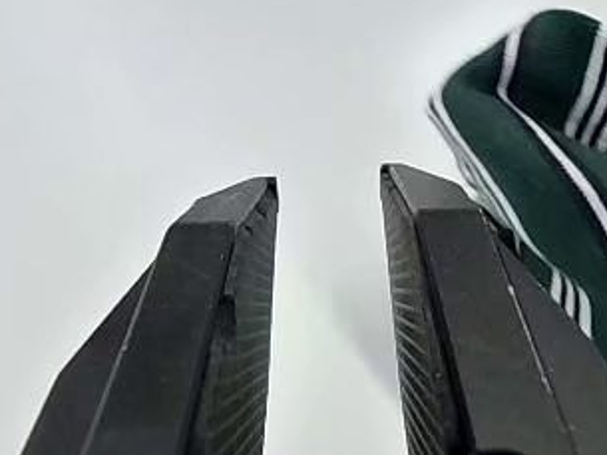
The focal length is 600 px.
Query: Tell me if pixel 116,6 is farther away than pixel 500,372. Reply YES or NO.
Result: YES
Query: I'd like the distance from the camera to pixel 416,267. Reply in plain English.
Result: It's 7.1 centimeters away.
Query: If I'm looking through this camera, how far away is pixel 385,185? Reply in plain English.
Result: I'd say 9.2 centimeters.
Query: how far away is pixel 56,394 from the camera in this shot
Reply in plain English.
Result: Estimated at 6.1 centimeters.
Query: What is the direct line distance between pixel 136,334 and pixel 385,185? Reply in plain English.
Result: The distance is about 4.5 centimeters.
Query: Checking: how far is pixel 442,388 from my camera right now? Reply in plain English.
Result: I'd estimate 6.1 centimeters.
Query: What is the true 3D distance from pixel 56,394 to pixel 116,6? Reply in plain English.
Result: About 21.3 centimeters, straight-line.
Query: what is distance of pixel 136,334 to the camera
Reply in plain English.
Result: Close to 6.4 centimeters.
